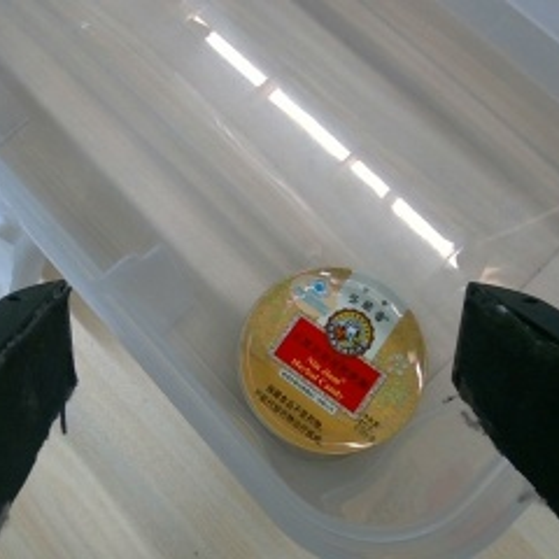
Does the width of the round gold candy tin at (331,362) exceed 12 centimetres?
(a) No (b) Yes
(a) No
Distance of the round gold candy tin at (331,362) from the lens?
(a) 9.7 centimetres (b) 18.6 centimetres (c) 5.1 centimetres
(b) 18.6 centimetres
